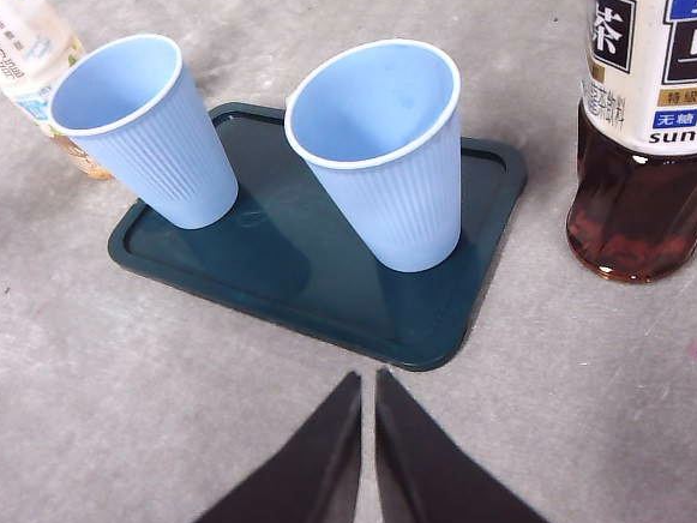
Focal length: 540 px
[request] Could you figure out which of point (328, 4) and point (612, 500) is farther away? Tell me briefly.
[reply] Point (328, 4), I'd say.
[request] Could you figure out which of point (632, 484) and point (205, 41) is farther away? Tell me briefly.
[reply] Point (205, 41), I'd say.
[request] Could you figure out which of point (672, 254) and point (680, 196) is farther away? Tell me briefly.
[reply] Point (672, 254), I'd say.
[request] How far is point (671, 376) from where the picture was taken? A rough figure will do. Tell me briefly.
[reply] About 253 mm.
[request] From point (328, 4), how far is point (612, 500)? A rough figure will do. Tell me briefly.
[reply] Around 449 mm.
[request] Work out how far point (672, 254) is from point (671, 376). A rough figure will do. Tell me briefly.
[reply] Around 58 mm, point to point.
